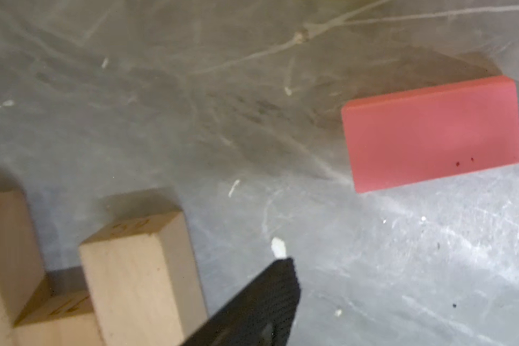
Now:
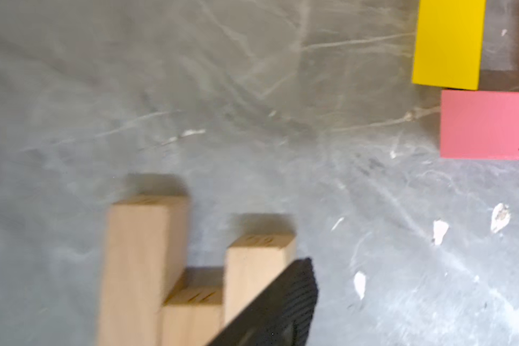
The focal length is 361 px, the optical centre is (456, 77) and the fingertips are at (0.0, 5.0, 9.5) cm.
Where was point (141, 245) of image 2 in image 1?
out of view
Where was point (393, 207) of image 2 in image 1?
[302, 156]
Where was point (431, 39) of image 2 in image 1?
out of view
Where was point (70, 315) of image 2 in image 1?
out of view
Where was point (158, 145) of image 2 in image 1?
out of view
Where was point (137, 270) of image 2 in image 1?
out of view
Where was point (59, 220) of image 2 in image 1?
out of view
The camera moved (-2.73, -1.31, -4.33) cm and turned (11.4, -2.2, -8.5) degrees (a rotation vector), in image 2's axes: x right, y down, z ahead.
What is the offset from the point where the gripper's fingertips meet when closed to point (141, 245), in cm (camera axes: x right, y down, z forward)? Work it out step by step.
Match in image 1: out of view, so can't triangulate
Depth ≈ 15.1 cm
Right of the camera ≈ -13.2 cm
Down from the camera ≈ 6.6 cm
From the fingertips = (right, down, depth) - fingertips = (-13.2, 6.6, 15.1) - (0.0, 5.0, 9.5) = (-13.2, 1.6, 5.6) cm
If I closed now, would that point be between the fingertips? no
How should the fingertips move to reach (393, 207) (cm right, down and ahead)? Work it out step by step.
Match in image 1: (302, 156)
Lens distortion: small
Corrected for the turn = (302, 156) rotated by (-11.4, 2.2, 8.5) degrees = (294, 209)
Disparity in x = 294 - 393 = -99 px
Pixels from centre = 294 - 456 = -162 px
Depth = (focal length · move right - pixels from centre · move ahead) / disparity = (361 · (-2.73) - (-162) · (-4.33)) / (-99) = (-985.53 - 701.46) / (-99) = -1686.99 / (-99) = 17.0 cm
Right of the camera ≈ -3.0 cm
Down from the camera ≈ 5.8 cm
From the fingertips = (right, down, depth) - fingertips = (-3.0, 5.8, 17.0) - (0.0, 5.0, 9.5) = (-3.0, 0.8, 7.5) cm
If I closed now, would that point be between the fingertips? no
